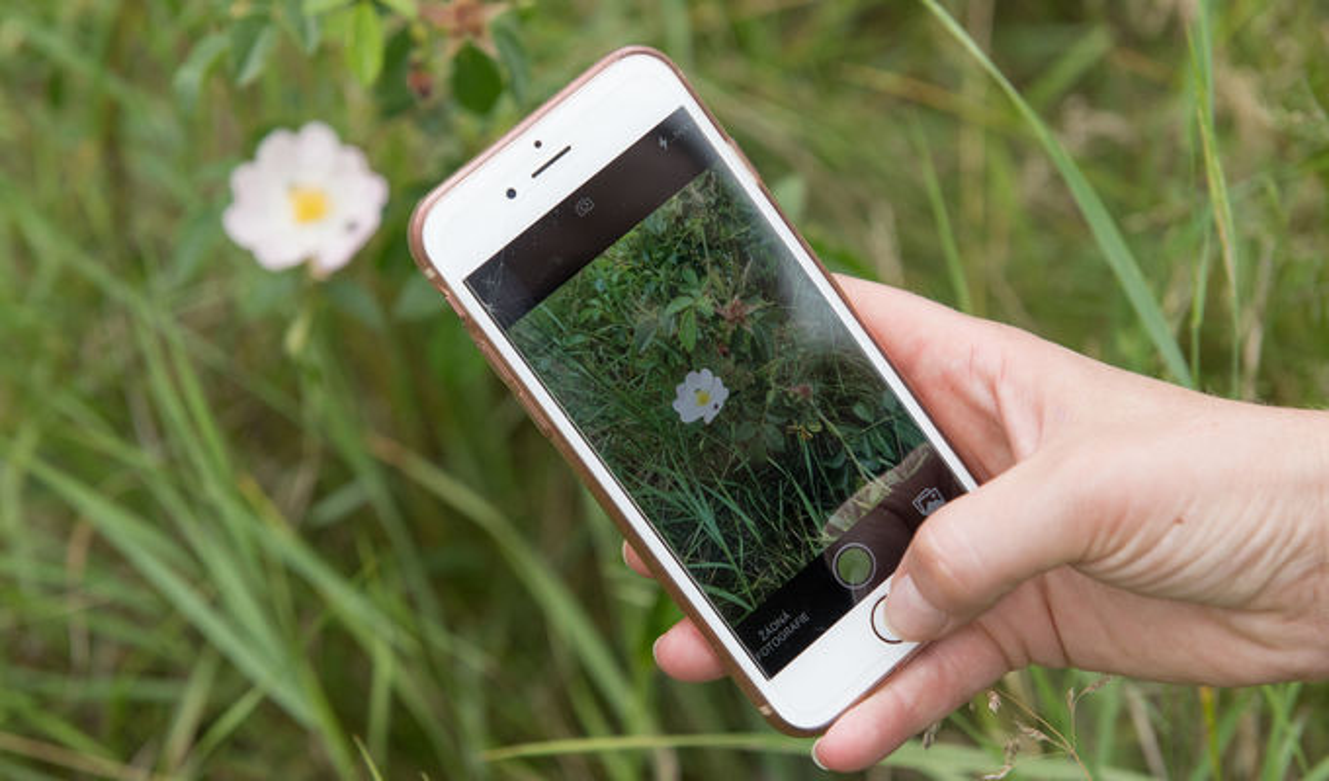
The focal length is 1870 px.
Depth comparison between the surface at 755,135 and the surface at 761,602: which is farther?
The surface at 755,135.
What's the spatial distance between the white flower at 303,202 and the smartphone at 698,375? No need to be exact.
About 0.12m apart.
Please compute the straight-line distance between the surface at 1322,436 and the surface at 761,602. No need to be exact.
Roughly 0.12m in a straight line.
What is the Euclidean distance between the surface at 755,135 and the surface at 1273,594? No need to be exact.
It comes to 0.23m.
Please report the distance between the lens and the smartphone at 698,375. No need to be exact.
The depth is 0.42m.
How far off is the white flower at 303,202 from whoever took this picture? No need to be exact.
0.47m.
